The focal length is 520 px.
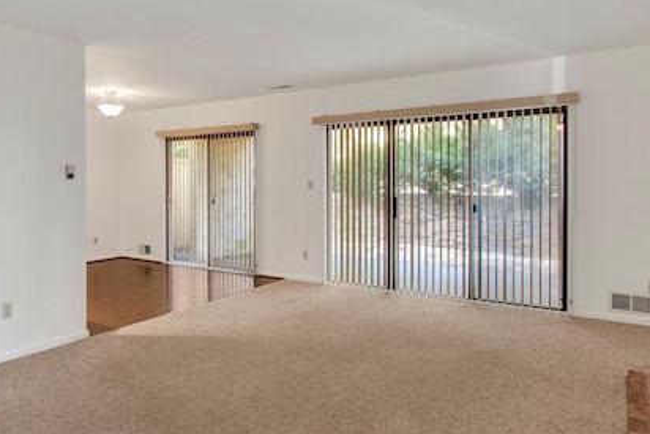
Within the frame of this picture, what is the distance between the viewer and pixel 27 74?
3641mm

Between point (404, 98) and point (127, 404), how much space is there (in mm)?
4339

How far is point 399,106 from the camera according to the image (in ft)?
19.7

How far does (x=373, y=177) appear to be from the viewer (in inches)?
245

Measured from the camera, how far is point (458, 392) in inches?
135

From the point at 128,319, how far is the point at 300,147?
3.05m

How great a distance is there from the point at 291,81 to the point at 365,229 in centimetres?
194

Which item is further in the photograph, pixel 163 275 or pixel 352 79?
pixel 163 275

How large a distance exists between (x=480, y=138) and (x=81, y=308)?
4.15m

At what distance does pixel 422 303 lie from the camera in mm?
5643

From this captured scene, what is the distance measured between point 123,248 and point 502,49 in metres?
6.56

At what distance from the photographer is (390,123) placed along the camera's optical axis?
607 cm

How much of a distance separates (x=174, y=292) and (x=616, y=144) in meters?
4.75

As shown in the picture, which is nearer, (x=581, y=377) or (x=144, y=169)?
(x=581, y=377)

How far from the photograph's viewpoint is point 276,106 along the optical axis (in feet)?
22.5

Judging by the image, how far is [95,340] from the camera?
4177 mm

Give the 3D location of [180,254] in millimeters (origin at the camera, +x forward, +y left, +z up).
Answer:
(7999, 2269, -587)

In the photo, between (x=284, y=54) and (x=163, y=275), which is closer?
(x=284, y=54)

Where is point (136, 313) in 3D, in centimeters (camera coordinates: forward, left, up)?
(509, 189, -96)

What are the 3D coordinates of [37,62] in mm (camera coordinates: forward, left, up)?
(3699, 2210, 1185)

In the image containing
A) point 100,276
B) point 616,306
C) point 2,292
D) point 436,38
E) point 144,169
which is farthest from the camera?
point 144,169

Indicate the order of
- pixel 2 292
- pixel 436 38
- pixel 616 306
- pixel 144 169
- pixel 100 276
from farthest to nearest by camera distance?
pixel 144 169 → pixel 100 276 → pixel 616 306 → pixel 436 38 → pixel 2 292

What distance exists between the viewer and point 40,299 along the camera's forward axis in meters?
3.85
